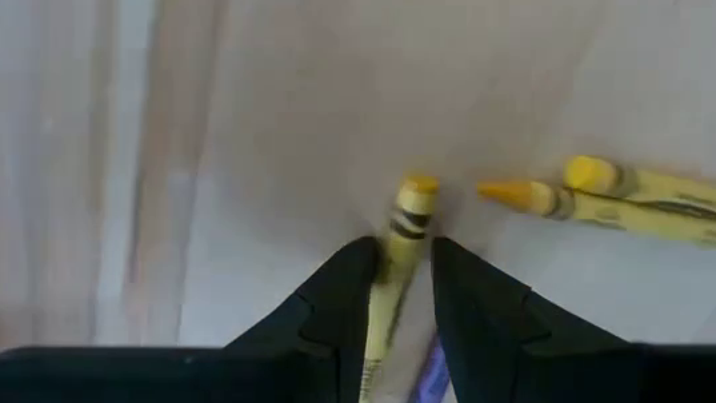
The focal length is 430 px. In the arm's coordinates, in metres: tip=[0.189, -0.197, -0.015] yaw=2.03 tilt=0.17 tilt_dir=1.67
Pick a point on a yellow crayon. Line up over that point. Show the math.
Yellow crayon: at (400, 234)
Spot straight below the gripper: (402, 261)
Offset right in the image ≈ -0.002 m
Offset up in the image ≈ 0.010 m
Image right, in the arm's axes = (cos(yaw), sin(yaw)) = (cos(2.03), sin(2.03)) = (-0.443, 0.896)
Image up, in the arm's axes = (-sin(yaw), cos(yaw)) = (-0.896, -0.443)
Move = offset right × image right + offset up × image up = -0.002 × (-0.443, 0.896) + 0.010 × (-0.896, -0.443) = (-0.008, -0.006) m
Goal = tip + move = (0.189, -0.197) + (-0.008, -0.006) = (0.181, -0.203) m
Length of the move = √((-0.008)² + (-0.006)²) = 0.010 m
Lined up before moving (within 0.02 m)? 0.010 < 0.02, so yes
